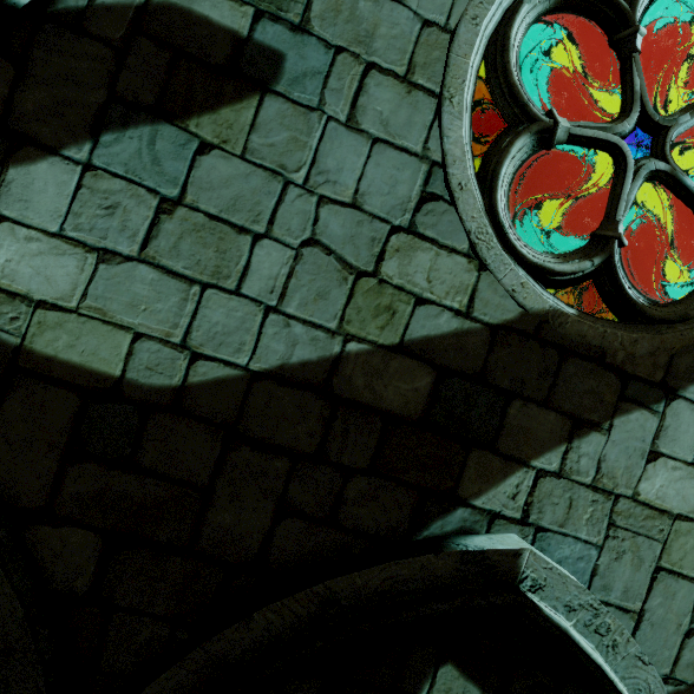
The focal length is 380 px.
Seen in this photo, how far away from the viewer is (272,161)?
2265mm

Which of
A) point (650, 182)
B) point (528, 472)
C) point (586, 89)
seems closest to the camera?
point (528, 472)

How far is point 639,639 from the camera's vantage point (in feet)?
8.56

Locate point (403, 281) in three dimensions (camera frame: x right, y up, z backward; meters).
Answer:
(0.35, 0.41, -2.37)

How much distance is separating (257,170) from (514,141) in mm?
1656

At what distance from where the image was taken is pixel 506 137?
8.33 ft

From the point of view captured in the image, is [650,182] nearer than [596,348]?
No

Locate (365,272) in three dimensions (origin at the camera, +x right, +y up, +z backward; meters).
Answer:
(0.11, 0.46, -2.33)

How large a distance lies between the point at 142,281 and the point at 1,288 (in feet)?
2.36

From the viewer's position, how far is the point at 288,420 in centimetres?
229

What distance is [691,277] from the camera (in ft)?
25.5

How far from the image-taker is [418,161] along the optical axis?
2377 mm

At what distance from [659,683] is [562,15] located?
458cm

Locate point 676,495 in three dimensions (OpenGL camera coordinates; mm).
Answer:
(2356, -1059, -2627)

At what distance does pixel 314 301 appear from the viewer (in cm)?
231

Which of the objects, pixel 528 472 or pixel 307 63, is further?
pixel 528 472

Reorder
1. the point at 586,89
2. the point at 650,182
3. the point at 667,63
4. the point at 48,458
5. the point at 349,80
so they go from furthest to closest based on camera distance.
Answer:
the point at 586,89 > the point at 667,63 > the point at 650,182 > the point at 349,80 > the point at 48,458

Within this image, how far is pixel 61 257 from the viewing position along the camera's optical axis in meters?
2.14

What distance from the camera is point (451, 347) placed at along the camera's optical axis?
2.41m

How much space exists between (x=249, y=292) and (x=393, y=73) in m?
1.59

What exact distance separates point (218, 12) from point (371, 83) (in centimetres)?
93

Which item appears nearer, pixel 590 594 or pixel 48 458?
pixel 48 458

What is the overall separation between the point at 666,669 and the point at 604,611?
95 centimetres
